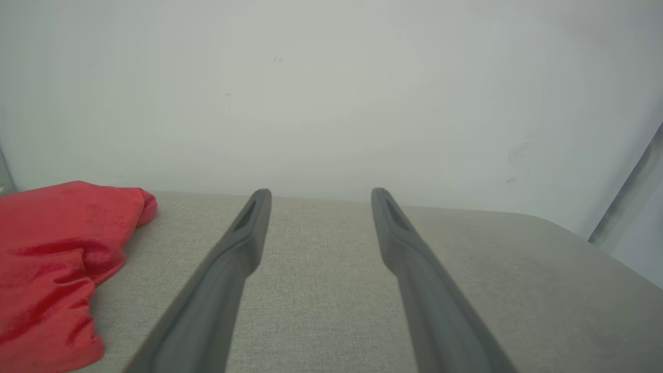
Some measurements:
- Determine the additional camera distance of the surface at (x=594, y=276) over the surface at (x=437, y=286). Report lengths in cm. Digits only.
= 33.8
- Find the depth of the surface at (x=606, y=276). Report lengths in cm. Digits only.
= 41.0
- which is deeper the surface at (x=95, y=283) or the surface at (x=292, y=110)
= surface at (x=292, y=110)
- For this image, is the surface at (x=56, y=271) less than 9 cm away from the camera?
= No
